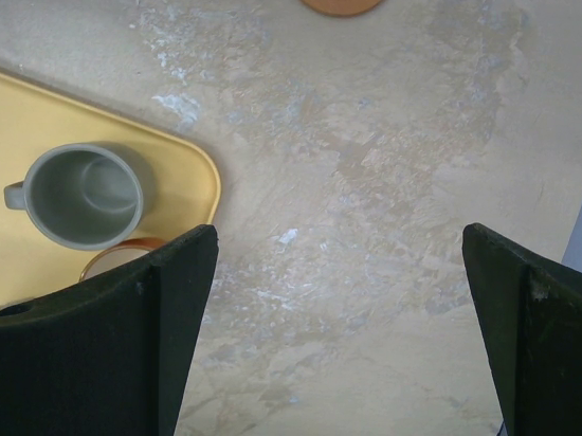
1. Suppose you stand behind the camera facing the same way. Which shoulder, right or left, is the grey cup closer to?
left
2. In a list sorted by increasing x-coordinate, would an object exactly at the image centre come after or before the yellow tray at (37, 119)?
after
